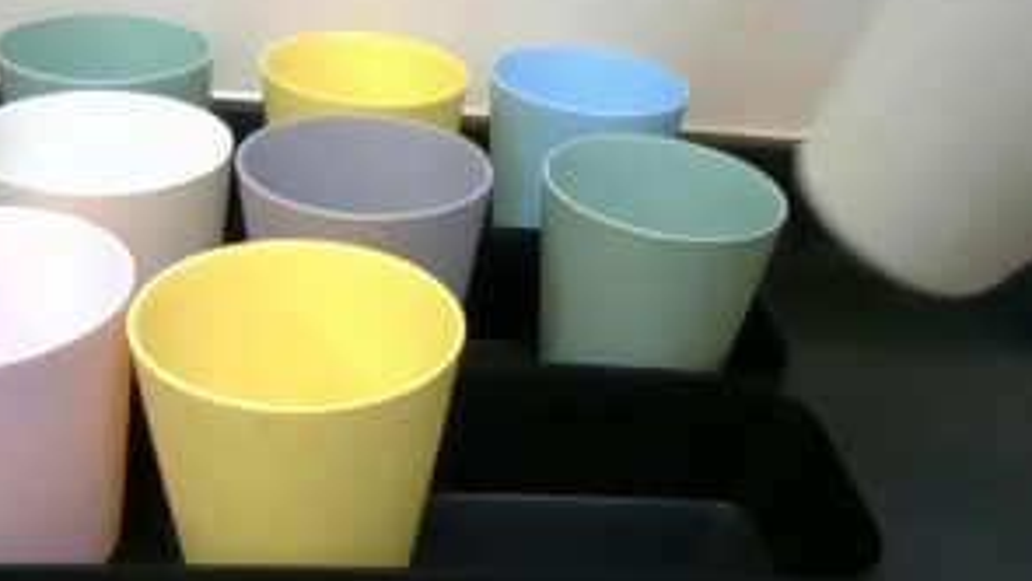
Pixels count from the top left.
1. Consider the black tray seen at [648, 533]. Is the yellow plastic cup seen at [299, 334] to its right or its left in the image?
Left
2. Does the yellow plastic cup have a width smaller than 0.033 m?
No
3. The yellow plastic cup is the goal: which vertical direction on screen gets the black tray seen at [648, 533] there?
Up
